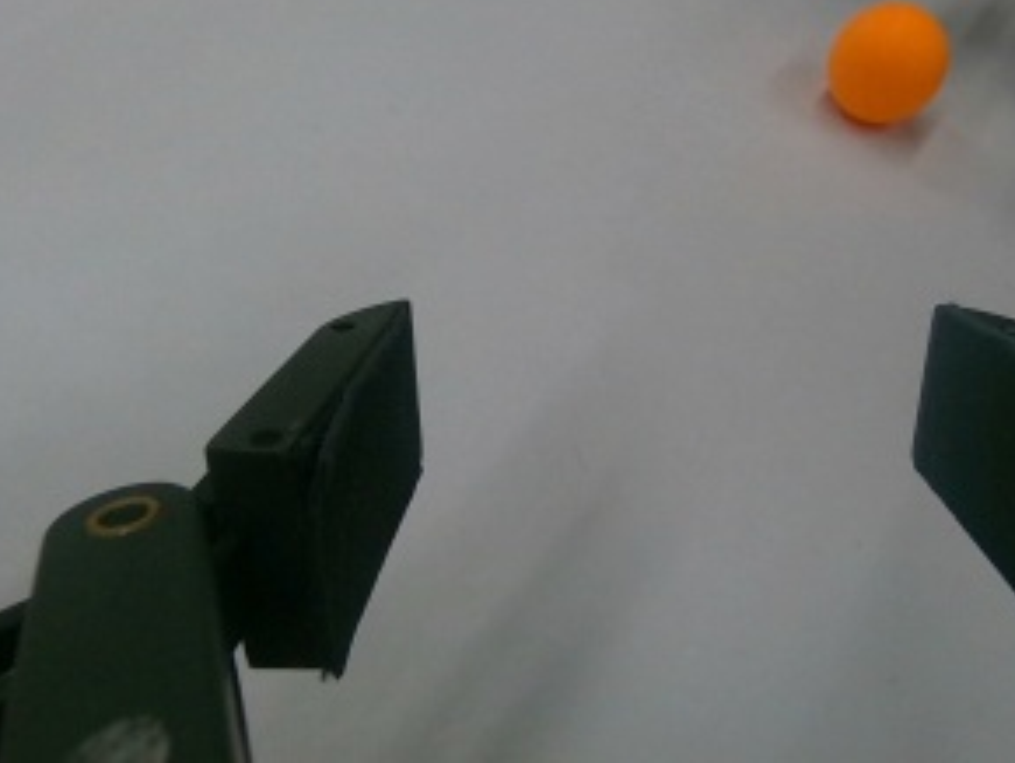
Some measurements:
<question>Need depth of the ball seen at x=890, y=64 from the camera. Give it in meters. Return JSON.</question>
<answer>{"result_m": 0.253}</answer>
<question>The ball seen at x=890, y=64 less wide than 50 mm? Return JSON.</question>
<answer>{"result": true}</answer>
